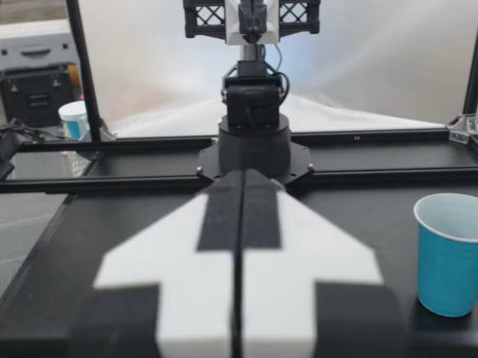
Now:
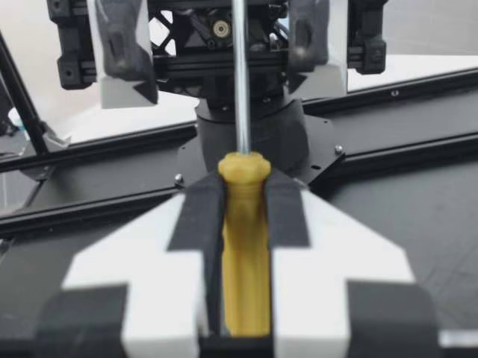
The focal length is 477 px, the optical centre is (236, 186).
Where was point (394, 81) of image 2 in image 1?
[358, 130]
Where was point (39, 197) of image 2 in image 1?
[92, 171]
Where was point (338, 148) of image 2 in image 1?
[310, 165]
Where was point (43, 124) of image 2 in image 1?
[101, 120]
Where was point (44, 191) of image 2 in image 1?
[96, 167]
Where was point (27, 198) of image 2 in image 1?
[83, 170]
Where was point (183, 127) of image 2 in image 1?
[202, 138]
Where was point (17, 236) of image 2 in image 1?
[79, 192]
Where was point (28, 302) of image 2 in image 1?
[94, 229]
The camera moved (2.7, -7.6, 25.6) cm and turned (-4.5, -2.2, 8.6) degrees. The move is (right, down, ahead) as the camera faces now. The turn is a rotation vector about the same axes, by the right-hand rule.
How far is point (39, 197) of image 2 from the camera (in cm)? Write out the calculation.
In image 1: (92, 171)
Lens distortion: small
Without the rotation = (92, 171) rotated by (4.5, 2.2, -8.6) degrees = (108, 154)
Shift in x = 108 - 39 = 69 px
Pixels from centre = 108 - 236 = -128 px
Depth = (focal length × move right - pixels from centre × move ahead) / shift = (477 × 2.7 - (-128) × 25.6) / 69 = (1287.9 - (-3276.8)) / 69 = 4564.7 / 69 = 66.2 cm
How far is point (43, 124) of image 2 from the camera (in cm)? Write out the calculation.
In image 1: (101, 120)
Lens distortion: small
Without the rotation = (101, 120) rotated by (4.5, 2.2, -8.6) degrees = (108, 102)
Shift in x = 108 - 43 = 65 px
Pixels from centre = 108 - 236 = -128 px
Depth = (focal length × move right - pixels from centre × move ahead) / shift = (477 × 2.7 - (-128) × 25.6) / 65 = (1287.9 - (-3276.8)) / 65 = 4564.7 / 65 = 70.2 cm
